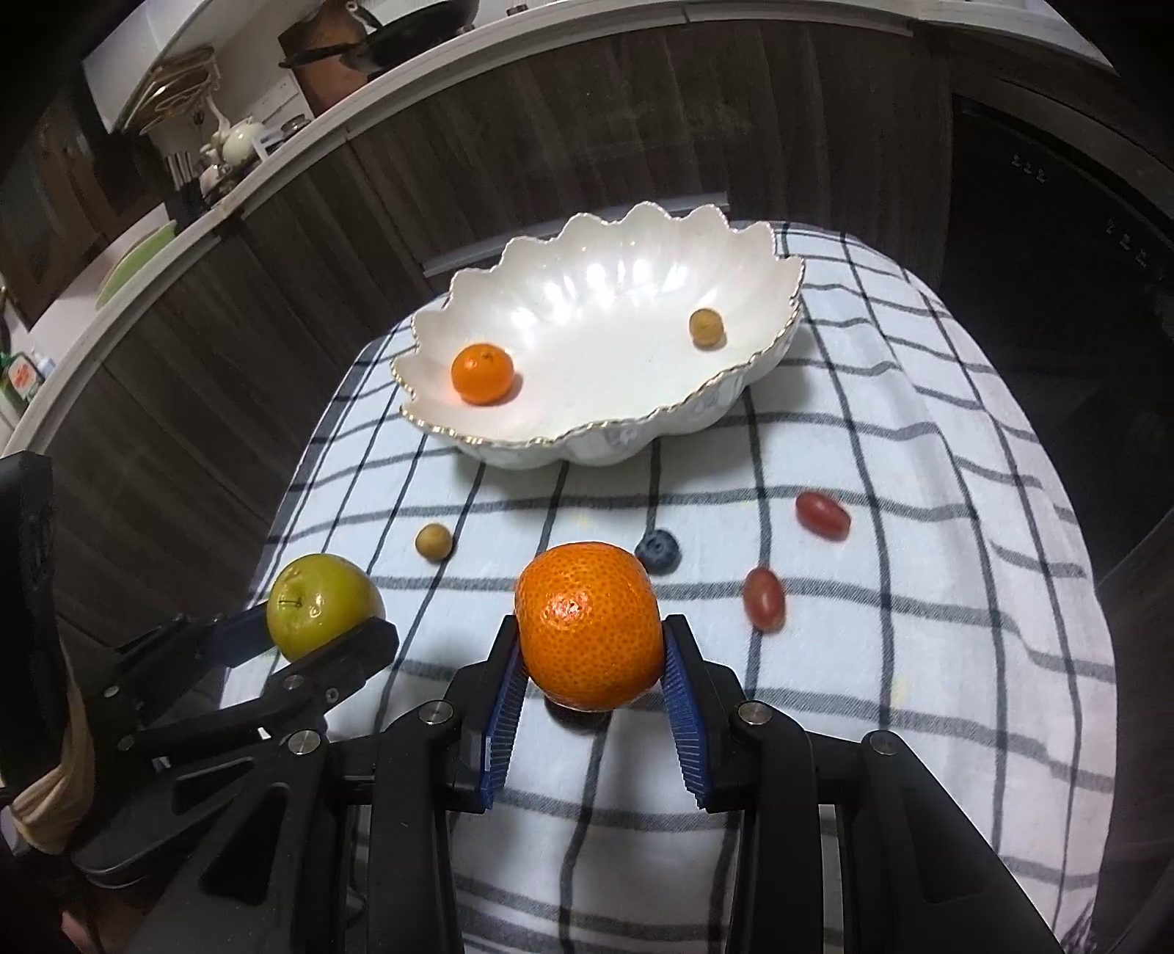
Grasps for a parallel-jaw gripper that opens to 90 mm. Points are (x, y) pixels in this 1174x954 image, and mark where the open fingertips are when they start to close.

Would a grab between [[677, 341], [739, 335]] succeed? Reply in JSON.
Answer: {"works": true}

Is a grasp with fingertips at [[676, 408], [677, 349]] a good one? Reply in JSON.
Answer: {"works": false, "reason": "misses"}

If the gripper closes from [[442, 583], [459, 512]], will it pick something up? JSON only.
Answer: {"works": false, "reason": "blocked"}

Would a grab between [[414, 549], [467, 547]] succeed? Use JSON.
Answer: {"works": true}

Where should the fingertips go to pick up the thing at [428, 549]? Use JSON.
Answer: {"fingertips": [[431, 571], [448, 524]]}

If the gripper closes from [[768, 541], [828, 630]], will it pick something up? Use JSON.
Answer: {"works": false, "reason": "misses"}

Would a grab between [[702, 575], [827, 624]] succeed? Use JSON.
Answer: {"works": true}

